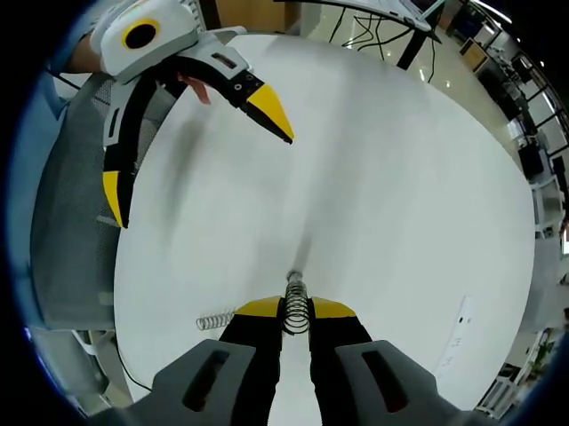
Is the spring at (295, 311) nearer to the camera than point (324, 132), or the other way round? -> The spring at (295, 311) is closer to the camera.
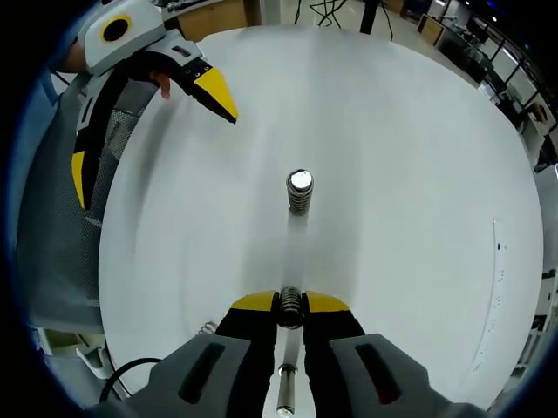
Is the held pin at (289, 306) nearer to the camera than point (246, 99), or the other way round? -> The held pin at (289, 306) is closer to the camera.
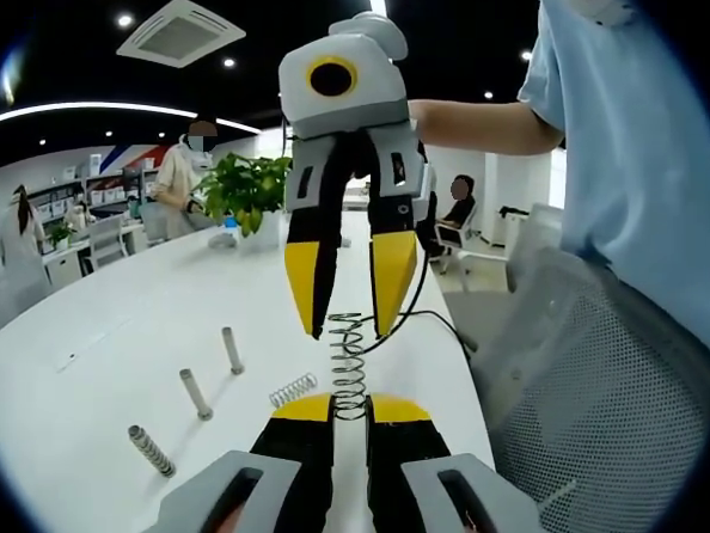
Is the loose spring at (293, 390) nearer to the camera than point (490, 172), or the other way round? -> The loose spring at (293, 390) is closer to the camera.
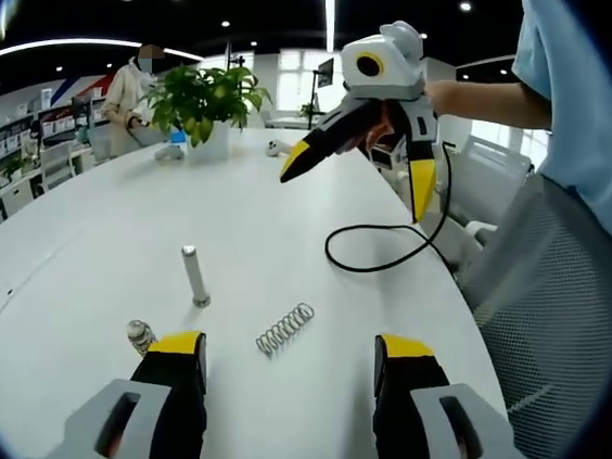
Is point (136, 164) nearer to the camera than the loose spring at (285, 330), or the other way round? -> The loose spring at (285, 330) is closer to the camera.
